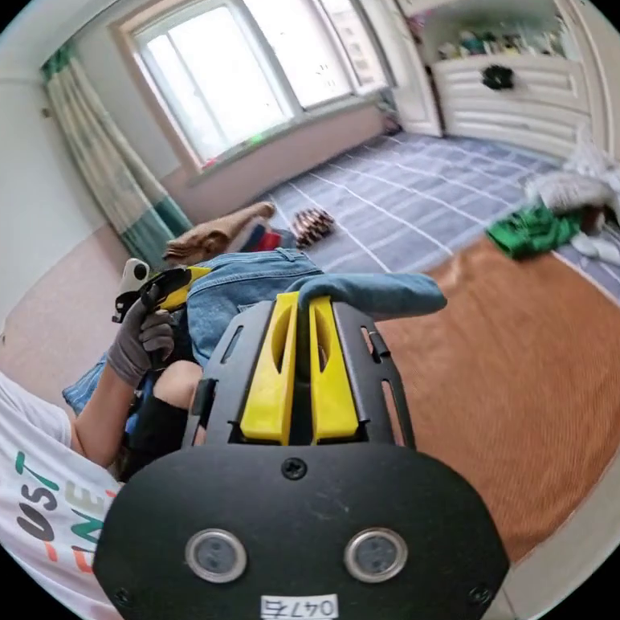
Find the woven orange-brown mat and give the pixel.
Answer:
(534,380)

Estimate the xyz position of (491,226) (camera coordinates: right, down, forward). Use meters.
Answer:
(0.504, -0.226, 0.481)

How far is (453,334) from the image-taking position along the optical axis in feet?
1.30

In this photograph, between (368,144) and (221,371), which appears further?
(368,144)

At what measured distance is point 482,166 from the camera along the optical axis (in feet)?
2.46

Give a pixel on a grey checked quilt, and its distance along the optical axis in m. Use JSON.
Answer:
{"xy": [421, 195], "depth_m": 0.778}

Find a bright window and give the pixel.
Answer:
[261, 66]

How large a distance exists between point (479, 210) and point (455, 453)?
2.410ft

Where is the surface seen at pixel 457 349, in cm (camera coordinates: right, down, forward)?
(27.8, 7.8, 37.3)

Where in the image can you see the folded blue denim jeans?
[261, 292]

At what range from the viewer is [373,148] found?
1401mm

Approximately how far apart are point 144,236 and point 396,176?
1777mm

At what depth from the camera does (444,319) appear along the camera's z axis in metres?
0.43

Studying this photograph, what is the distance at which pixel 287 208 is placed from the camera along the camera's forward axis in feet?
3.93

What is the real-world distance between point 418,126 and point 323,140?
744 mm

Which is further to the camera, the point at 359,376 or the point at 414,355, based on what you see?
the point at 414,355

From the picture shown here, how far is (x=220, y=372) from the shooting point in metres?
0.07

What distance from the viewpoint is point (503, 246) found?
453 millimetres

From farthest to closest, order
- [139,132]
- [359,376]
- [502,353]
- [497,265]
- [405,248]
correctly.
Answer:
1. [139,132]
2. [405,248]
3. [497,265]
4. [502,353]
5. [359,376]

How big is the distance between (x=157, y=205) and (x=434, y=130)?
6.676ft

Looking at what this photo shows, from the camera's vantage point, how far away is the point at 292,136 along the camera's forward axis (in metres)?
1.40
